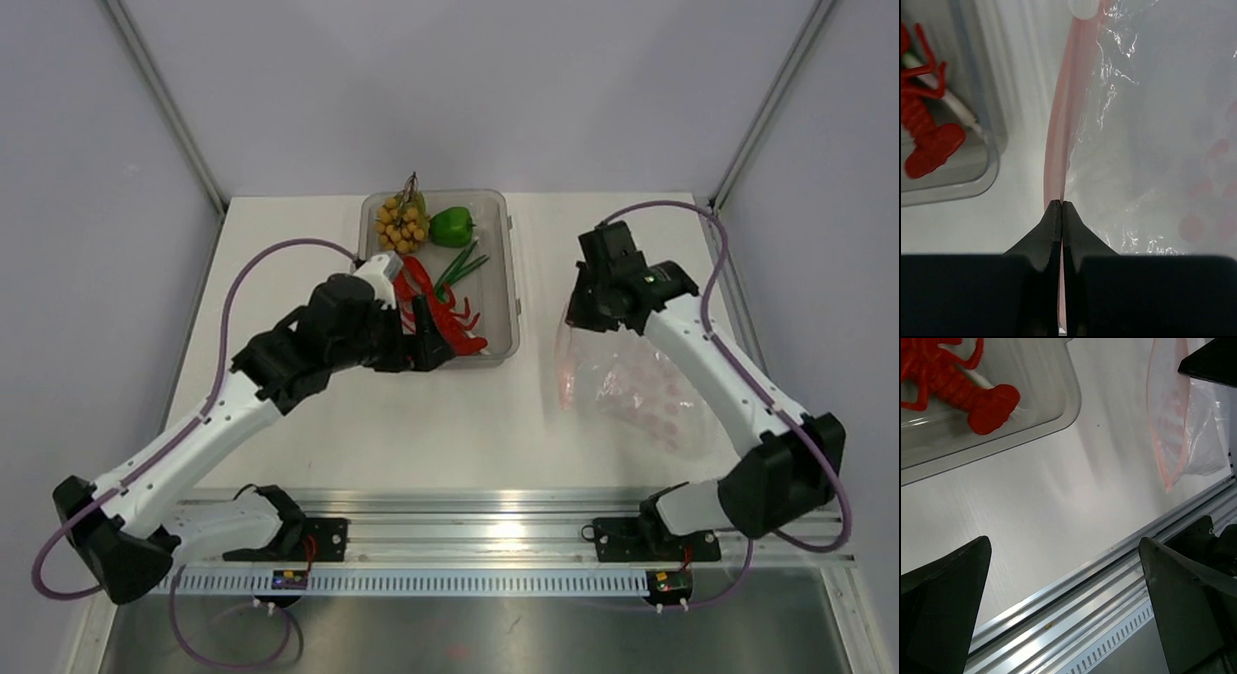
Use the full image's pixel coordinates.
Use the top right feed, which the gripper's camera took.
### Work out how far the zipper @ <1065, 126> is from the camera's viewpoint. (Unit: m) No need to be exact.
0.31 m or so.

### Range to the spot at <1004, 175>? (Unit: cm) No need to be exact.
Estimated at 35 cm.

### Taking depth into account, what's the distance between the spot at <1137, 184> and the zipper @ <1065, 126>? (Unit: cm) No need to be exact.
11 cm or so.

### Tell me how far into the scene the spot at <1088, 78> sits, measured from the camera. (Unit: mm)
Looks like 291 mm.

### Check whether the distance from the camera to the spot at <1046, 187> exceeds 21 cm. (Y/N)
Y

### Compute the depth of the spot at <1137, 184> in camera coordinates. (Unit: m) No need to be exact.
Close to 0.31 m.

